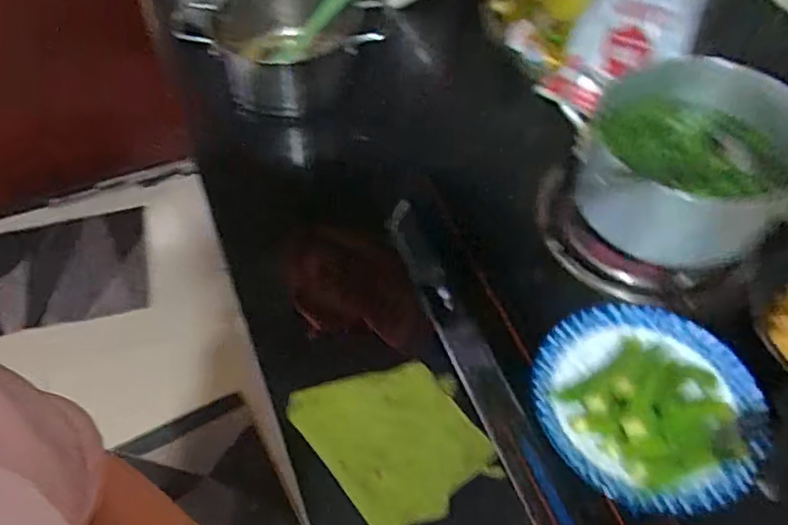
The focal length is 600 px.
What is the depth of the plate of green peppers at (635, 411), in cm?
48.0
